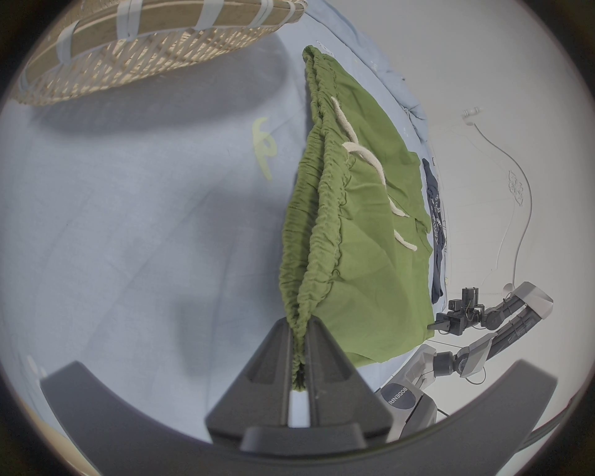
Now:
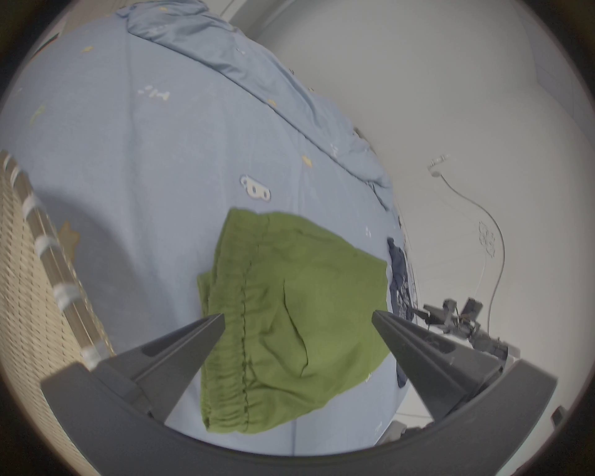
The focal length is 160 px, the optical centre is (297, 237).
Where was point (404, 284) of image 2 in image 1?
[436, 207]
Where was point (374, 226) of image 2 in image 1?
[410, 136]
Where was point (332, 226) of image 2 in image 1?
[376, 99]
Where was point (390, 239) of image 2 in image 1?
[424, 160]
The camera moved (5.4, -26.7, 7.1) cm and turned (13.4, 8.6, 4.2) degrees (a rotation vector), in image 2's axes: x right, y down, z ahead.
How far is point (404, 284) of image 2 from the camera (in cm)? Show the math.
In image 1: (436, 207)
Lens distortion: too large to triangulate
Depth ≈ 67.9 cm
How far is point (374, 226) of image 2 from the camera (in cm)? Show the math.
In image 1: (410, 136)
Lens distortion: too large to triangulate
Depth ≈ 57.6 cm
